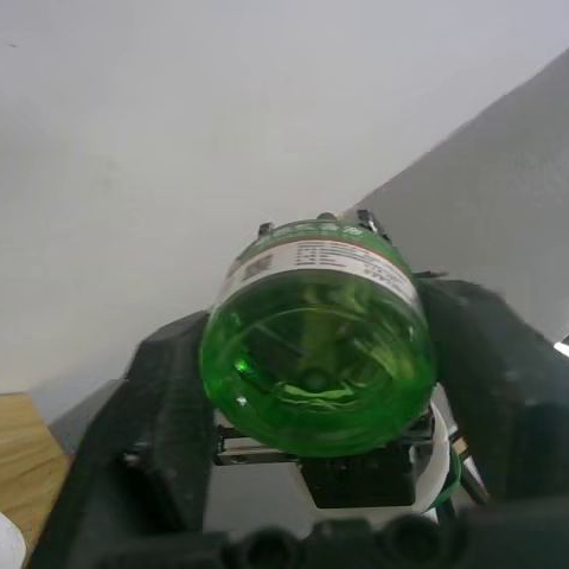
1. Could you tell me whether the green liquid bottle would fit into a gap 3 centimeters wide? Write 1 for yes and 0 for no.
0
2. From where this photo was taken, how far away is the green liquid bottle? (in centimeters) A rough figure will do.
9
